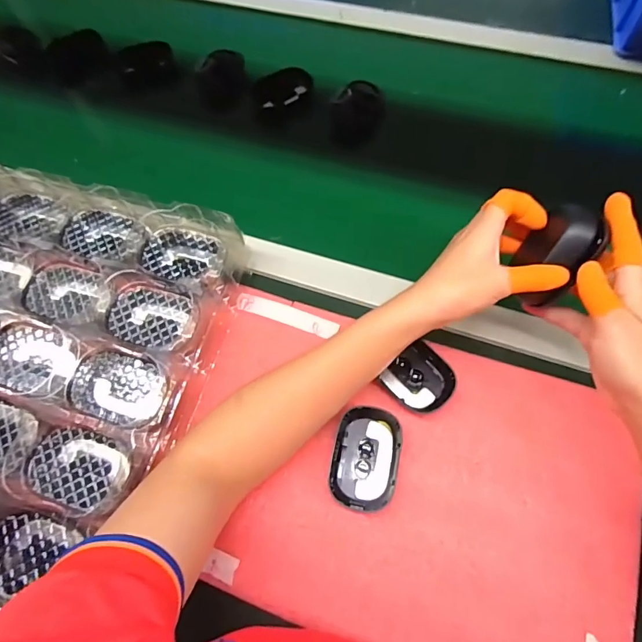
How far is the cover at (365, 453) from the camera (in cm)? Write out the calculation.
Edge pixels: (375, 408), (357, 510)
True size ≈ 9.5 cm
Apparent size = sqrt((375 - 357)^2 + (510 - 408)^2) = 104 px
Focal length ≈ 440 px
Depth = focal length * true size / apparent size = 440 * 9.5 / 104 = 40.2 cm
